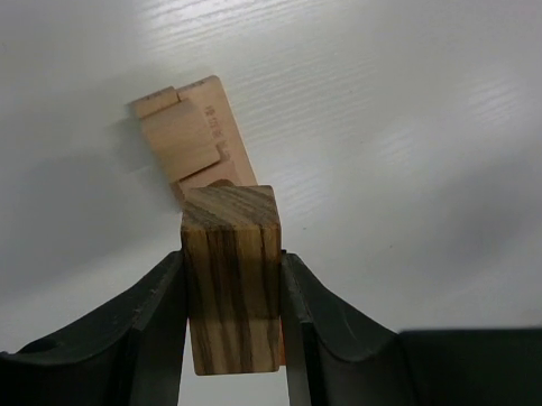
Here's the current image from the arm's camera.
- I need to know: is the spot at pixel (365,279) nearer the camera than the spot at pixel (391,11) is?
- No
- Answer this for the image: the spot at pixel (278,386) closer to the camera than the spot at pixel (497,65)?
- No
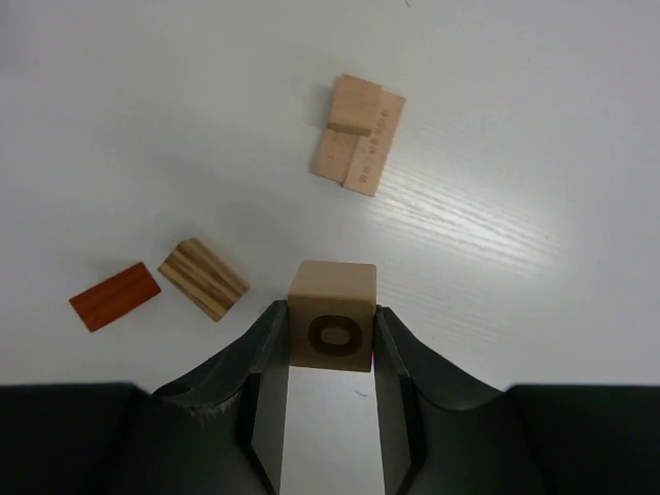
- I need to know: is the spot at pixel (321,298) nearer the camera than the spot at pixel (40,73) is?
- Yes
